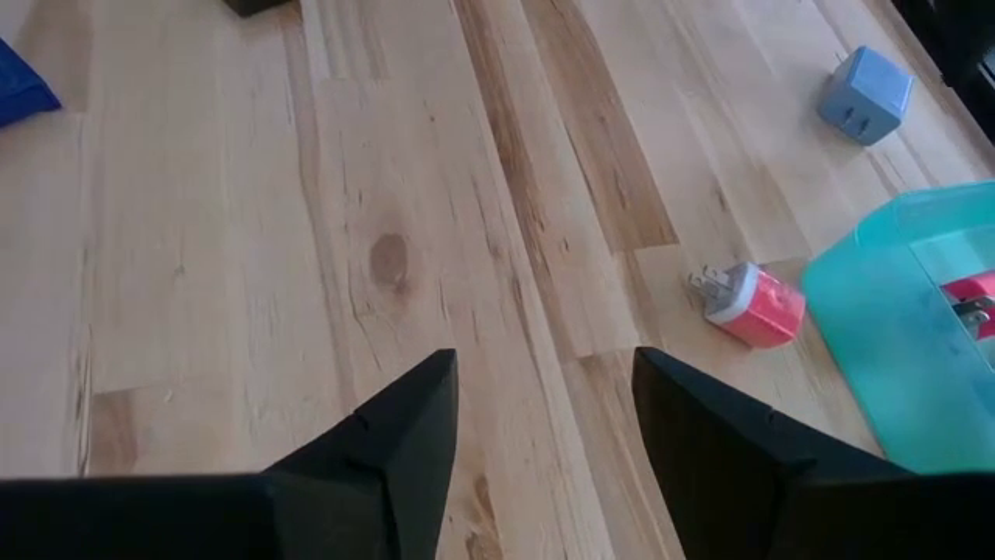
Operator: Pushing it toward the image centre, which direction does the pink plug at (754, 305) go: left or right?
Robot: left
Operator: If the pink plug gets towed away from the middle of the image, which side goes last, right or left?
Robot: left
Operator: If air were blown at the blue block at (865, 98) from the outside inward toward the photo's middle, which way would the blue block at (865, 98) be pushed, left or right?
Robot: left
